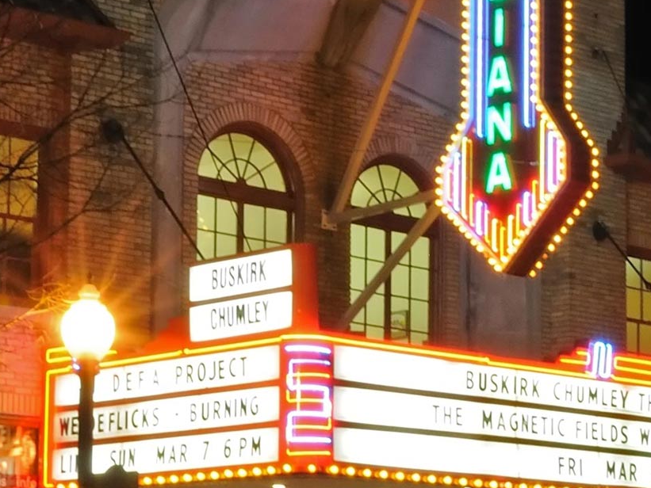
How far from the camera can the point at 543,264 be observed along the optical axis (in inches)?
1033

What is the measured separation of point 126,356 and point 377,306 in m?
4.59

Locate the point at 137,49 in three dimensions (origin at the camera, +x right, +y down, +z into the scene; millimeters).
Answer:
(-1839, -1926, 25187)

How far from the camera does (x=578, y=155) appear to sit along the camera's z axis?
23.4 metres

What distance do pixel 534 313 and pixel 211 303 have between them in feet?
21.3

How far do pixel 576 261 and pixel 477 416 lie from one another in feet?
18.4

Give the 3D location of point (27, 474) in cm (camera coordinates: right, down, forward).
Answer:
(-279, 218, 2415)

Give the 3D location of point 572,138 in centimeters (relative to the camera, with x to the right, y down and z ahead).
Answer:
(232, -100, 2350)

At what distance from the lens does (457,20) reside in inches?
1104

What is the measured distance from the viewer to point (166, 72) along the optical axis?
1002 inches

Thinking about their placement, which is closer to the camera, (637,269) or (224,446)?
(224,446)

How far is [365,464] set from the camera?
22.4 meters

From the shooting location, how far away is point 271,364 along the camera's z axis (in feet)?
73.2

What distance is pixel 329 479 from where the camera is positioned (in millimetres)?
22716

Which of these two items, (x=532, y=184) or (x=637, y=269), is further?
(x=637, y=269)

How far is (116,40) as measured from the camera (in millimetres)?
24529

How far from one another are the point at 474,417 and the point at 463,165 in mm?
2511

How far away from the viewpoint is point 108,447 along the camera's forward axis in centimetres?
2378

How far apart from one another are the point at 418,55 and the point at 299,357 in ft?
21.5

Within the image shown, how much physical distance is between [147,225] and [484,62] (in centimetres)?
375
